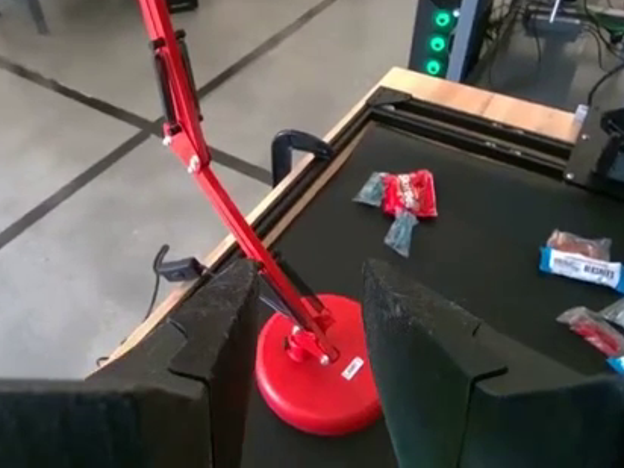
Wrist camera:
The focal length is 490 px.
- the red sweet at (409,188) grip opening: 0.068 metres
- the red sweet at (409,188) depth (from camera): 0.684 metres
